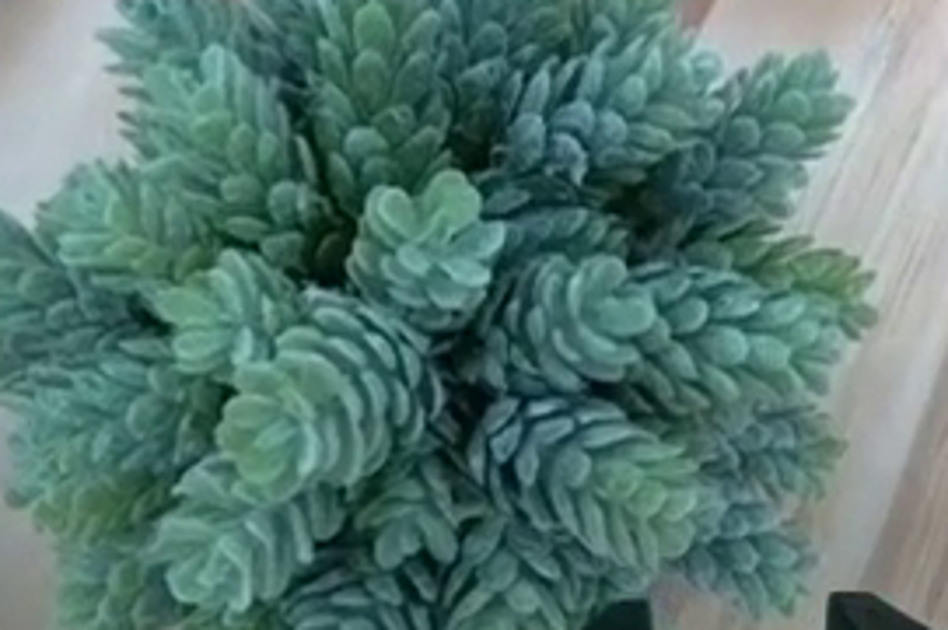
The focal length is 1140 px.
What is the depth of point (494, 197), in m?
0.17
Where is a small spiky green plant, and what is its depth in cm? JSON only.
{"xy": [404, 337], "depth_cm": 14.8}
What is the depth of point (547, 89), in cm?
16.5
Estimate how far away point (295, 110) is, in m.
0.17
